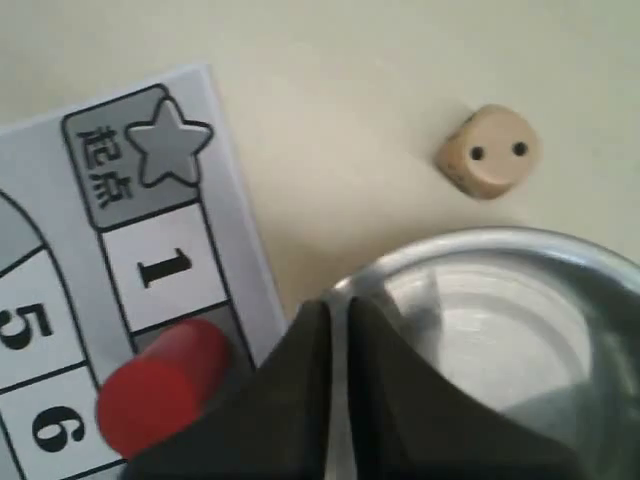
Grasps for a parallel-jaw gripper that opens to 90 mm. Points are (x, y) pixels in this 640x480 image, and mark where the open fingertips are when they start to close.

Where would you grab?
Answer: [[120, 327], [224, 415]]

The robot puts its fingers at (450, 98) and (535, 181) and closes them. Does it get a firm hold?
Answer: Yes

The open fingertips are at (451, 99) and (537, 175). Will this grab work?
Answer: Yes

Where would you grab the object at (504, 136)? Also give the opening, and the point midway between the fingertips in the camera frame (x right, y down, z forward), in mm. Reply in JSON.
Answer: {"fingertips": [[440, 121], [520, 187]], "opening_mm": 44, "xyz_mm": [68, -28, 209]}

